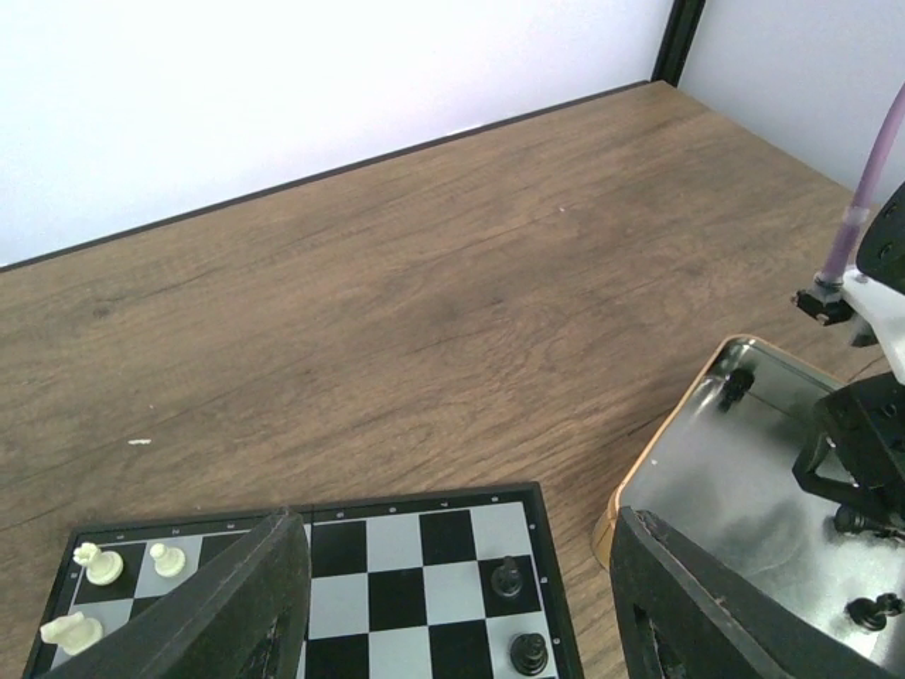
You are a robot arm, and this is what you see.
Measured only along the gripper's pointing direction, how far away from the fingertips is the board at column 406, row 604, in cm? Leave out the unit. 14.3
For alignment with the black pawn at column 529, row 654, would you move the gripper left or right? right
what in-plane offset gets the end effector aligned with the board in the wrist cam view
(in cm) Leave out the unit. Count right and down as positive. -2.9, +18.6
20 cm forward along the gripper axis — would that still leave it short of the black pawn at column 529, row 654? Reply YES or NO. NO
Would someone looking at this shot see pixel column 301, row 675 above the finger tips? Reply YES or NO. NO
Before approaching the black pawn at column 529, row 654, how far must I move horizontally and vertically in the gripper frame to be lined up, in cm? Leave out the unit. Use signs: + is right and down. +3.6, +19.5
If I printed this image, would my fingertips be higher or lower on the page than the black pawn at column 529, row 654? higher
